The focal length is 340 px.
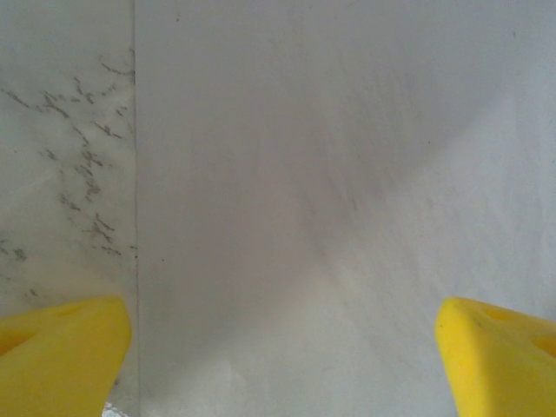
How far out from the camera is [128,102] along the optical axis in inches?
3.44

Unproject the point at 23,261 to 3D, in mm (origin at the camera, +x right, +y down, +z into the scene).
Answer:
(-62, 13, 82)

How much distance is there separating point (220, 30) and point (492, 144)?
0.387 ft

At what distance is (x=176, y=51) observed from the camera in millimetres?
91

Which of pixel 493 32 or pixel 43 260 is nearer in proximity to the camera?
pixel 43 260

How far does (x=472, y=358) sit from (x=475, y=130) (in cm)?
9.5

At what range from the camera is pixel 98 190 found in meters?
0.087

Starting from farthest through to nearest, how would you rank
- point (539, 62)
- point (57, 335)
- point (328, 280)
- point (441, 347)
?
point (539, 62), point (328, 280), point (441, 347), point (57, 335)

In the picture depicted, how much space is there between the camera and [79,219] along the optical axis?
86 mm

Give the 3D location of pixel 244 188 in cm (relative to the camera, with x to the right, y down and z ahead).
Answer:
(-1.0, -0.5, 10.2)

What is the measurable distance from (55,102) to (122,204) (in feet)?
0.095

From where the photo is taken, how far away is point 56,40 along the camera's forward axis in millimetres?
80

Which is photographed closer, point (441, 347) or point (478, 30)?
point (441, 347)

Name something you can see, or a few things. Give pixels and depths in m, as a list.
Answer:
- sheet (330, 191): 0.113 m

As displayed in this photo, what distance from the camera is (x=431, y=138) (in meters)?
0.128

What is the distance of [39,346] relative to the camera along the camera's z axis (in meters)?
0.064

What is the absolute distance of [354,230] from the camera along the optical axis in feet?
0.388

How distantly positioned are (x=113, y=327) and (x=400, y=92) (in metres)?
0.117
